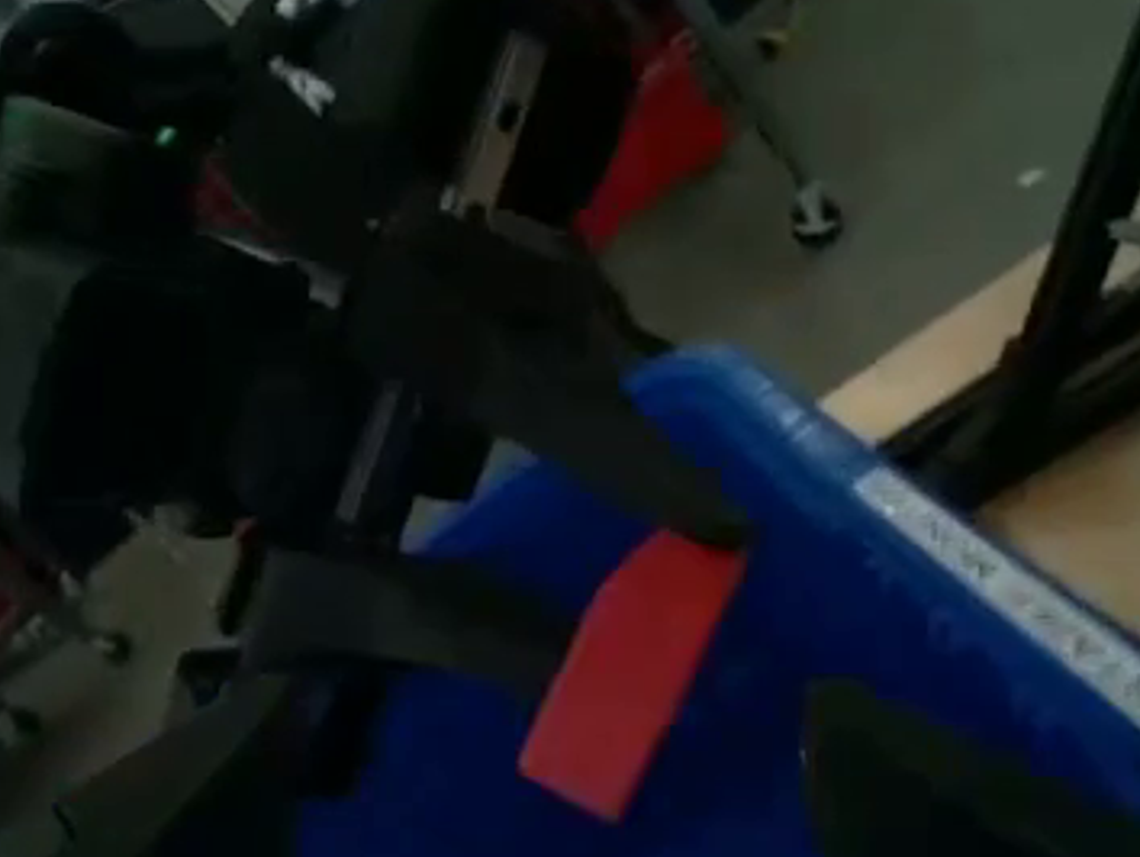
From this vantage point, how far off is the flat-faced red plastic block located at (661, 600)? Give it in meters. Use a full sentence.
The flat-faced red plastic block located at (661, 600) appears at a camera distance of 0.171 m.
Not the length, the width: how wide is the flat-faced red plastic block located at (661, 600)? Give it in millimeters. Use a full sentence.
A gripper closing on the flat-faced red plastic block located at (661, 600) needs an opening of about 20 mm.
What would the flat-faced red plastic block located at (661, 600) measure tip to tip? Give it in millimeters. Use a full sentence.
Lengthwise, the flat-faced red plastic block located at (661, 600) comes in at around 47 mm.
